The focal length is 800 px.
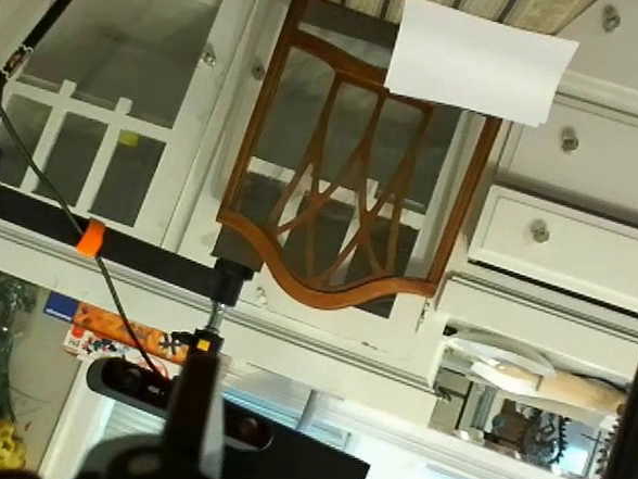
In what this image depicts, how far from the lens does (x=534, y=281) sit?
58.67 inches

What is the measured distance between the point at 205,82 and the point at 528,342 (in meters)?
0.805

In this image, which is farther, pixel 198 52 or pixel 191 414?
pixel 198 52

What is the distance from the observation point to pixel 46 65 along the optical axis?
172.7 centimetres

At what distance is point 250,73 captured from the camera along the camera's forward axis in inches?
63.68

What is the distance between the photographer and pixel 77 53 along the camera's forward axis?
174.6 cm

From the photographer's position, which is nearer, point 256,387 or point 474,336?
point 474,336

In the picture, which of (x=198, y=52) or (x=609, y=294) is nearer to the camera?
(x=609, y=294)

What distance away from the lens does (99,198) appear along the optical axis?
162.6 cm

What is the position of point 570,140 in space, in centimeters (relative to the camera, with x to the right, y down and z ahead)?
(47.2, -18.4, 154.4)

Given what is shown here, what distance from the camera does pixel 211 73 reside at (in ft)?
5.308

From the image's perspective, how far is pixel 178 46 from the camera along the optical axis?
1.731 meters

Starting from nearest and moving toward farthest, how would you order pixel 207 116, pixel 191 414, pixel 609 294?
1. pixel 191 414
2. pixel 609 294
3. pixel 207 116

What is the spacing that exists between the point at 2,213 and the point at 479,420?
86.70 inches

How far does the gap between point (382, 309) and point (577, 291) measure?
351mm

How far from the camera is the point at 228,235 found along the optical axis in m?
1.517

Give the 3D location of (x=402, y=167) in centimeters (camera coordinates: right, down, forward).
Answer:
(15.6, -13.5, 153.6)

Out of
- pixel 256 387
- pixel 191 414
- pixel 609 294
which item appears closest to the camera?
pixel 191 414

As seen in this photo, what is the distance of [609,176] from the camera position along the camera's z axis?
1.522m

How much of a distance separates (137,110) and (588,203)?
91.9 centimetres

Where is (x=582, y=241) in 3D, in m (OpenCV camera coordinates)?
(0.470, 0.006, 1.454)

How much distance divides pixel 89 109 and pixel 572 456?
1.579 metres

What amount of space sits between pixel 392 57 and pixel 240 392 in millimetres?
789
